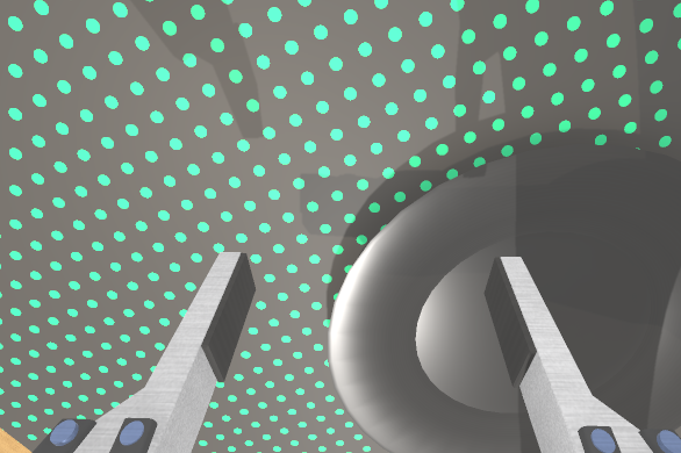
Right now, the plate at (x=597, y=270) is 14.1 cm from the gripper tips.
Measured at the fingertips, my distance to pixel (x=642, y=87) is 15.1 cm.
